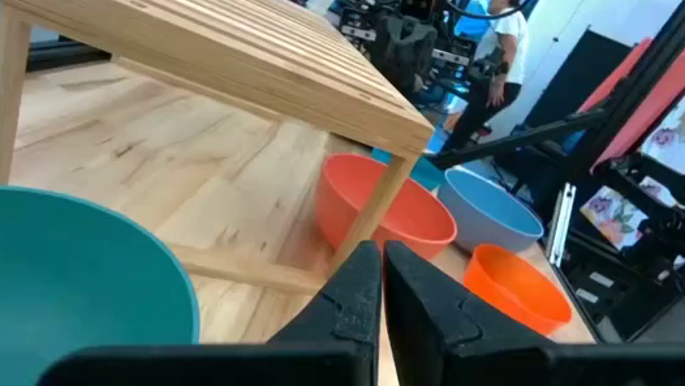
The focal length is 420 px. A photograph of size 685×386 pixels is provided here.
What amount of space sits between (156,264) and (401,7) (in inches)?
19.84

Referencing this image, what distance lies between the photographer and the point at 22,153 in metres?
0.355

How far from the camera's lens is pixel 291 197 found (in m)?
0.505

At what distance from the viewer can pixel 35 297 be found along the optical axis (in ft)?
0.765

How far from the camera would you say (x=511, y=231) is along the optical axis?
0.550m

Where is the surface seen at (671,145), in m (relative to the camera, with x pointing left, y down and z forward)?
(-2.422, -0.351, 3.065)

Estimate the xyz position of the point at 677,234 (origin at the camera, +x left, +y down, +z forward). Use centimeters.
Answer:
(-63.4, 7.7, 78.9)

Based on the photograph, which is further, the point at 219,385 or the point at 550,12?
the point at 550,12

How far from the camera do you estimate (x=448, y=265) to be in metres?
0.547

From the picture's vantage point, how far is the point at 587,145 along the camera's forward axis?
754 mm

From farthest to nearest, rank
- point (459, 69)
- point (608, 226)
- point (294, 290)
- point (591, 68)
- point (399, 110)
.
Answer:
point (591, 68)
point (608, 226)
point (459, 69)
point (294, 290)
point (399, 110)

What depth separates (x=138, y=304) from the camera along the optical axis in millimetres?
237

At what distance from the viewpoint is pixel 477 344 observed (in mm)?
57

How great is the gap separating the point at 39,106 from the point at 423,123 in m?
0.390

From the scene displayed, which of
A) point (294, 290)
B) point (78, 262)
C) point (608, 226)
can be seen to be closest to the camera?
point (78, 262)

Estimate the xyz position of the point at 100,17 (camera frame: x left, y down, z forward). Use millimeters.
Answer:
(126, -91, 216)

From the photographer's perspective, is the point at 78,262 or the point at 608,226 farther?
the point at 608,226

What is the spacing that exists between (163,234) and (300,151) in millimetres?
317

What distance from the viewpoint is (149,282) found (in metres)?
0.236

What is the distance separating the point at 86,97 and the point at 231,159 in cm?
17.9

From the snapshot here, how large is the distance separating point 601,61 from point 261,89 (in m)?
5.551

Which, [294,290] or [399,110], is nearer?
[399,110]

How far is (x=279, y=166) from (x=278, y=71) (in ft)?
1.030
